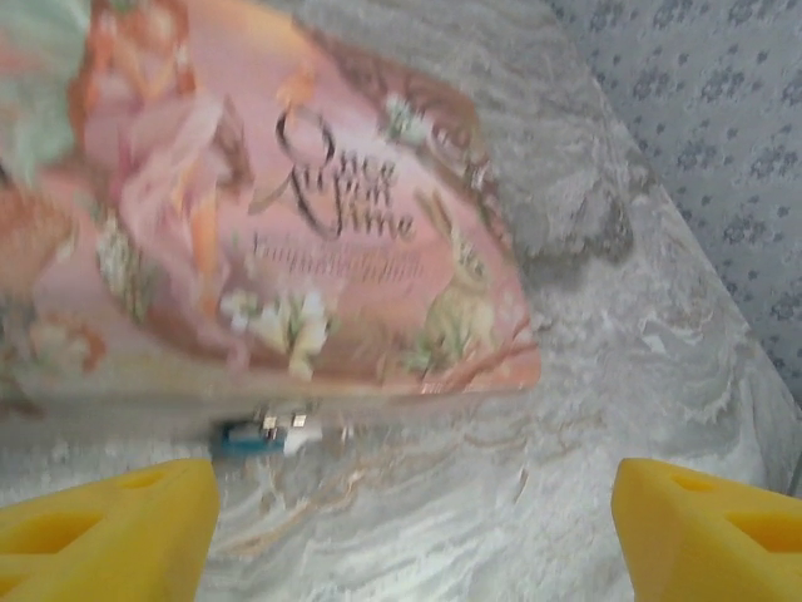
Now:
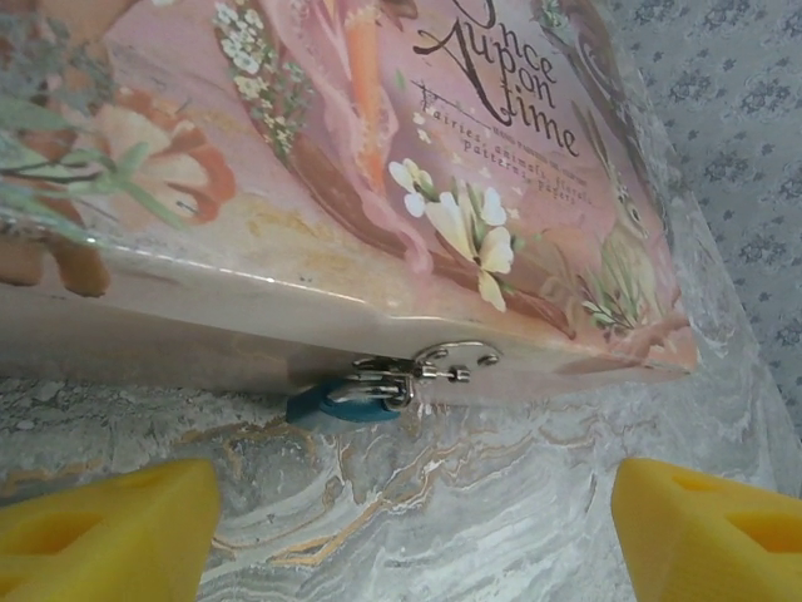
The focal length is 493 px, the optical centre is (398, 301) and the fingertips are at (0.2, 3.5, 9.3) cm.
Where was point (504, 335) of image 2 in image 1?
[310, 394]
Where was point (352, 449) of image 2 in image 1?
[284, 469]
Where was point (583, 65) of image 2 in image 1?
[433, 155]
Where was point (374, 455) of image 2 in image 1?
[302, 472]
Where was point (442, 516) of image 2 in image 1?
[366, 513]
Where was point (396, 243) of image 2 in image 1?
[220, 354]
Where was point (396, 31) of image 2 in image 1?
[234, 202]
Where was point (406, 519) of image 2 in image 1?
[332, 518]
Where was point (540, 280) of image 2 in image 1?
[352, 348]
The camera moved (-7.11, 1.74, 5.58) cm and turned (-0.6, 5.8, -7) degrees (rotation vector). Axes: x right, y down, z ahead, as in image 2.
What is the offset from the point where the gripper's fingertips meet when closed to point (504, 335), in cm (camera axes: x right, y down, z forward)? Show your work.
Same point in image 1: (310, 394)
Lens distortion: small
Corrected for the turn = (310, 394) rotated by (0.6, -5.8, 7) degrees = (247, 376)
Parallax in x = 247 - 504 = -257 px
Pixels from centre = 247 - 398 = -151 px
Depth = (focal length * move right - pixels from centre * move ahead) / parallax = (493 * (-7.11) - (-151) * 5.58) / (-257) = (-3505.23 - (-842.58)) / (-257) = -2662.65 / (-257) = 10.4 cm
Right of the camera = (x - centre x) * depth / focal length = (504 - 398) * 10.4 / 493 = 2.2 cm
Down from the camera = (y - centre y) * depth / focal length = (335 - 301) * 10.4 / 493 = 0.7 cm
Offset = (right, down, depth) - fingertips = (2.2, 0.7, 10.4) - (0.2, 3.5, 9.3) = (2.0, -2.8, 1.1) cm
If I closed now, would that point be between the fingertips? no
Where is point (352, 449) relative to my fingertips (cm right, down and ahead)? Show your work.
Same point in image 1: (284, 469)
Lens distortion: small
Corrected for the turn = (284, 469) rotated by (0.6, -5.8, 7) degrees = (210, 450)
Parallax in x = 210 - 352 = -142 px
Pixels from centre = 210 - 398 = -188 px
Depth = (focal length * move right - pixels from centre * move ahead) / parallax = (493 * (-7.11) - (-188) * 5.58) / (-142) = (-3505.23 - (-1049.04)) / (-142) = -2456.19 / (-142) = 17.3 cm
Right of the camera = (x - centre x) * depth / focal length = (352 - 398) * 17.3 / 493 = -1.6 cm
Down from the camera = (y - centre y) * depth / focal length = (449 - 301) * 17.3 / 493 = 5.2 cm
Offset = (right, down, depth) - fingertips = (-1.6, 5.2, 17.3) - (0.2, 3.5, 9.3) = (-1.8, 1.7, 8.0) cm
If I closed now, would that point be between the fingertips? no
